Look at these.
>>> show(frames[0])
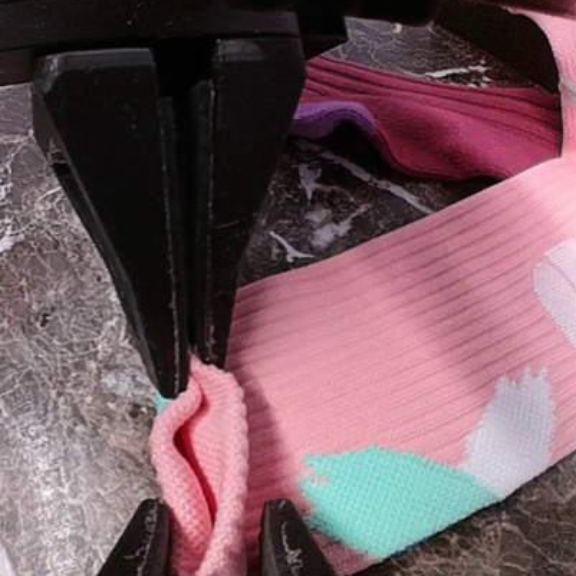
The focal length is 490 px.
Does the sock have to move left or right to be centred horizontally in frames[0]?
left
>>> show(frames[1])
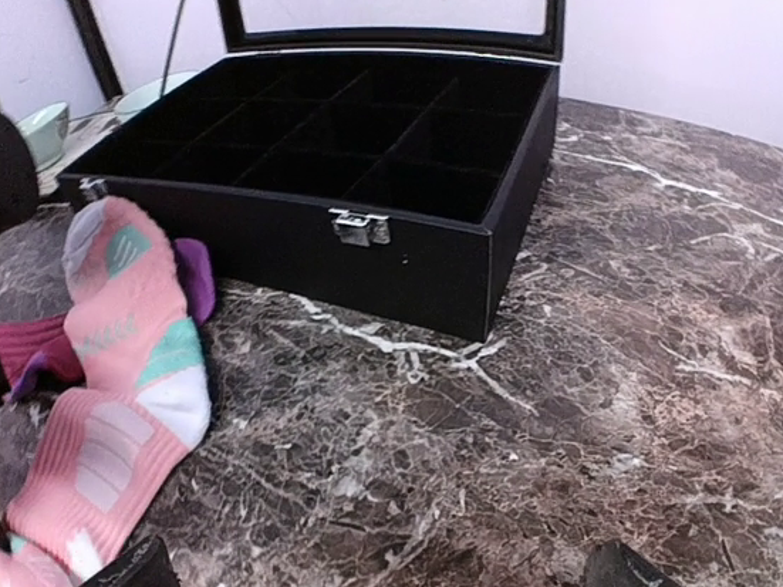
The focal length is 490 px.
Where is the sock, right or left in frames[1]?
left
